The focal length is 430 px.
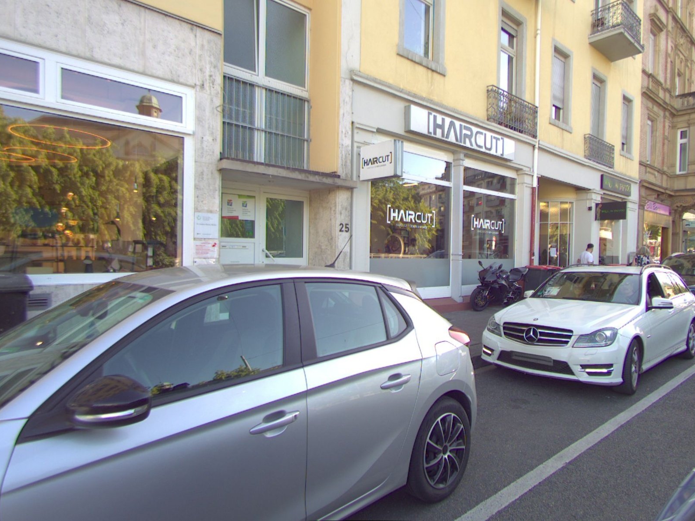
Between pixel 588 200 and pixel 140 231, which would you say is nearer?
pixel 140 231

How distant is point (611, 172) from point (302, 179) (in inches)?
539

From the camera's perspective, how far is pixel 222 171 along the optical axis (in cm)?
672

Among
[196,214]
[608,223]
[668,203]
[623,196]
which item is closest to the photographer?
[196,214]

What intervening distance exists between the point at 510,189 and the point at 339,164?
20.0 ft

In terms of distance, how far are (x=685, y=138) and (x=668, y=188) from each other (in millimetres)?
3158

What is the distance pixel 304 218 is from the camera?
817cm

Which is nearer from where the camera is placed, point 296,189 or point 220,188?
point 220,188

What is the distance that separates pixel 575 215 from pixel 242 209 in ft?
41.9

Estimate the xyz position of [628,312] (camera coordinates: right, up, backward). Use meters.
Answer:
(3.29, -0.58, -4.96)

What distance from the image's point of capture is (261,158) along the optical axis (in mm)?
7673

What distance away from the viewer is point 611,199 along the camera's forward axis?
48.4ft

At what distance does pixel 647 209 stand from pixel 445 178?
44.1ft

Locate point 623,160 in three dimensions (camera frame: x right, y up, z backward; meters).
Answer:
(10.73, 3.75, -16.37)

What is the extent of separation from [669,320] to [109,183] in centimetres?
1148

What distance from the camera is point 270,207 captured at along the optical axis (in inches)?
380

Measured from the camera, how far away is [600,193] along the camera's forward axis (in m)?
15.0

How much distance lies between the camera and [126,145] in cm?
938

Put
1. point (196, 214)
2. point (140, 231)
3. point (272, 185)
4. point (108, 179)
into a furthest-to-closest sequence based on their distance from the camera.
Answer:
1. point (108, 179)
2. point (140, 231)
3. point (272, 185)
4. point (196, 214)

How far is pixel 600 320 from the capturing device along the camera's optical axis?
4.80 meters

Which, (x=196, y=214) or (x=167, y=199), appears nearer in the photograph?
(x=196, y=214)

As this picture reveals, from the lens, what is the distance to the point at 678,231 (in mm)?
22047

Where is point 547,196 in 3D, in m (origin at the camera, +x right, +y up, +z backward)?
(7.13, 2.21, -15.17)
